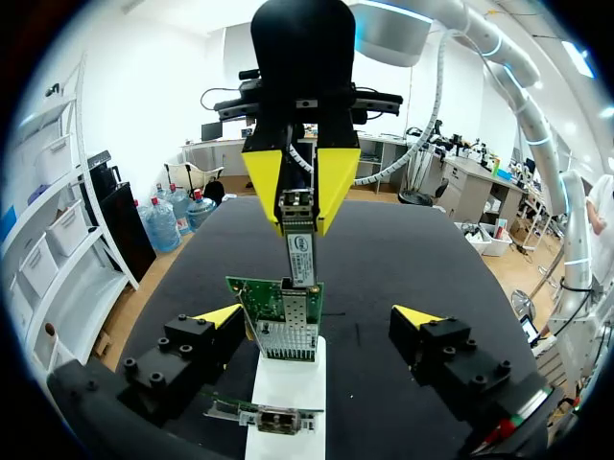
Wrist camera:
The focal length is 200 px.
does the network port seen at (286, 339) sit further than 8 cm away from the lens
Answer yes or no. Yes.
Along the viewing direction, how far away is the optical module seen at (302, 253)? Report lengths in cm. 10.8 cm.
Guess how far the green circuit board seen at (251, 298) is from the lens. Report lengths in cm. 13.4 cm.
